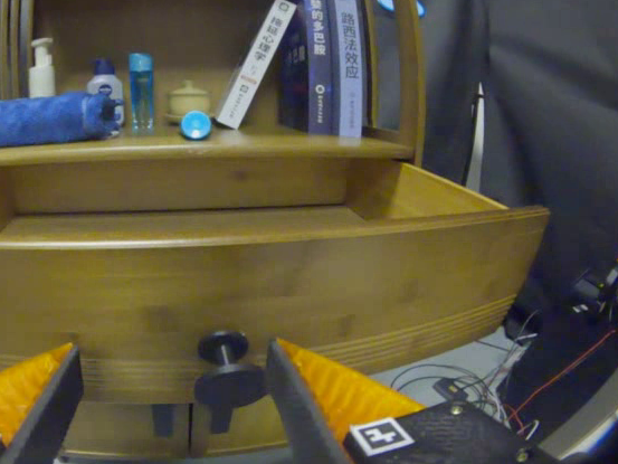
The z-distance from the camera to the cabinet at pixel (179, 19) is 21.4 in.
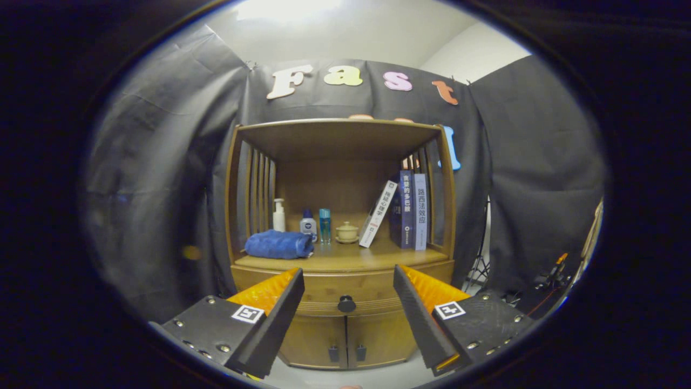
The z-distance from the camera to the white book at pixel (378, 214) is 21.6 in.
